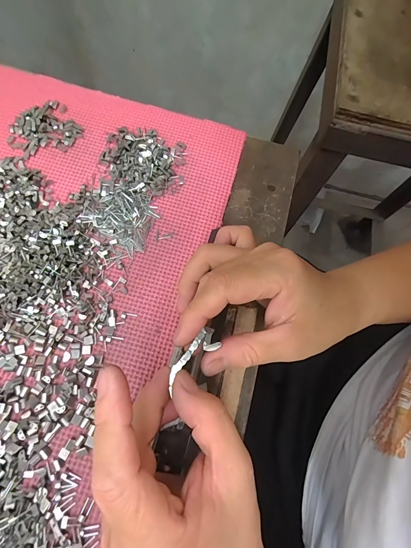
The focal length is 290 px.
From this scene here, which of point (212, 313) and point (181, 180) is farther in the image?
point (181, 180)

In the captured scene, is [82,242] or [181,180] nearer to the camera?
[82,242]

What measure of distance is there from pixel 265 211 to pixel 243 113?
82.2 cm

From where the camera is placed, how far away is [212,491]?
0.137 m

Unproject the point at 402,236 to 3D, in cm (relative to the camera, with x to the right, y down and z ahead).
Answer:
(82.7, -15.6, 122.6)

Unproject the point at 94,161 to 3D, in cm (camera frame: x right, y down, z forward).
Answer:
(-10.4, -10.5, 27.3)

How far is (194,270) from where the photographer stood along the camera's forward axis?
7.88 inches

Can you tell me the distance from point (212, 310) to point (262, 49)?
0.874m

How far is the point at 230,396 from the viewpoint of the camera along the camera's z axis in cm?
23.1

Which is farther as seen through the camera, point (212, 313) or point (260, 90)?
point (260, 90)

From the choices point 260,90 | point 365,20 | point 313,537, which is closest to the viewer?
point 313,537

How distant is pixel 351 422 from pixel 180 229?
24.3cm

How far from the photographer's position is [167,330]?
9.03 inches

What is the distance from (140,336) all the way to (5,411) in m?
0.101

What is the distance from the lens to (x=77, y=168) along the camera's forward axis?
0.885ft

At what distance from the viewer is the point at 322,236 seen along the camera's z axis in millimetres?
1072

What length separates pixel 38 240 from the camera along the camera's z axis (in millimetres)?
233

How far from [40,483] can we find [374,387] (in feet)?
0.931

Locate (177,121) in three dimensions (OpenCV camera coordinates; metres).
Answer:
(-0.029, -0.156, 0.298)

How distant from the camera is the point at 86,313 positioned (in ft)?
0.740

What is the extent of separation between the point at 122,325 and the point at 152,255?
63 millimetres

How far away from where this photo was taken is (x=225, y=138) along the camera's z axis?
0.964 feet

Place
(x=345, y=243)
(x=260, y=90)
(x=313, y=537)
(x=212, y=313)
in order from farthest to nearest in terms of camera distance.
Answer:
(x=345, y=243) > (x=260, y=90) > (x=313, y=537) > (x=212, y=313)
